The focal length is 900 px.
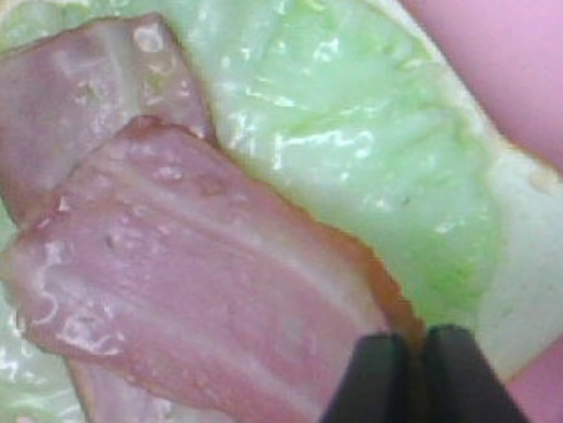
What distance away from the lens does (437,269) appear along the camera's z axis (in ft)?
0.595

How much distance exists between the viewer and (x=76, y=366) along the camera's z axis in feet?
0.601

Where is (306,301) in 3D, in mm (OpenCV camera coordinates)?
(4, 15, 153)

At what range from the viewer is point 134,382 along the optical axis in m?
0.168

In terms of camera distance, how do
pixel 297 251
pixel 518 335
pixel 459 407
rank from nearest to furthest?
pixel 459 407
pixel 297 251
pixel 518 335

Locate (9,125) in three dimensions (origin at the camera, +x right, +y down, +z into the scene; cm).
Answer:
(-5.3, -1.7, 18.6)

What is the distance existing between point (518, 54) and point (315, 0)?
0.157 feet

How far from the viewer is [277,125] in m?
0.187

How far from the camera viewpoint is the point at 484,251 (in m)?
0.181

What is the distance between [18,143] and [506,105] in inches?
4.03

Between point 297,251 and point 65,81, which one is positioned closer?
point 297,251

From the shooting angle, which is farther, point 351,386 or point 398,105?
point 398,105

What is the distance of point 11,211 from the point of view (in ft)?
0.609

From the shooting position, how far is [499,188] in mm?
181

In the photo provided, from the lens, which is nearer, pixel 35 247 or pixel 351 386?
pixel 351 386

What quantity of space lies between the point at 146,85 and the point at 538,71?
0.086 meters

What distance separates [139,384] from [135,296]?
0.016 meters

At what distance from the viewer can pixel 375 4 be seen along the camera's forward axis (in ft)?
0.617

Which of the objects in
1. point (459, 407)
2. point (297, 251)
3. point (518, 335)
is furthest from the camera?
point (518, 335)

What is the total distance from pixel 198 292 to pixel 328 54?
59 millimetres

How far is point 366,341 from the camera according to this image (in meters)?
0.115

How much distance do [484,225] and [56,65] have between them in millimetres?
92

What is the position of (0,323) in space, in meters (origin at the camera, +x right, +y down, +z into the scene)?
(-0.054, 0.022, 0.188)
